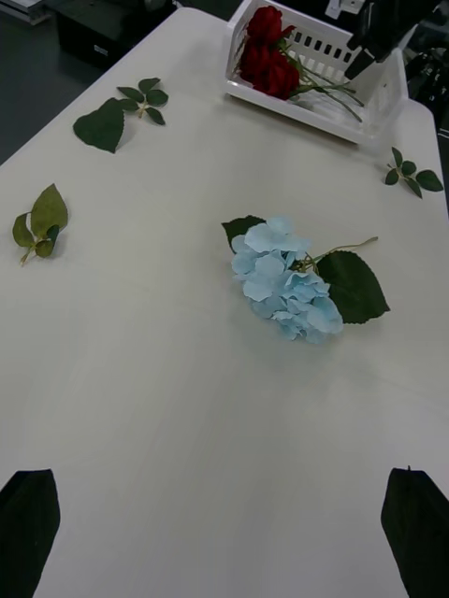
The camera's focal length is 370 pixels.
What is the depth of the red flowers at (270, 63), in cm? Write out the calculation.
Real size ~ 14.6 cm
Edges: (264, 93), (281, 18)
Apparent size = sqrt((281 - 264)**2 + (93 - 18)**2) = 77 px
Depth = focal length * real size / apparent size = 370 * 14.6 / 77 = 70.2 cm
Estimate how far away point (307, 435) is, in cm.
40.6
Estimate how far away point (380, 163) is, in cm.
76.3
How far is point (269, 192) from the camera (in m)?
0.62
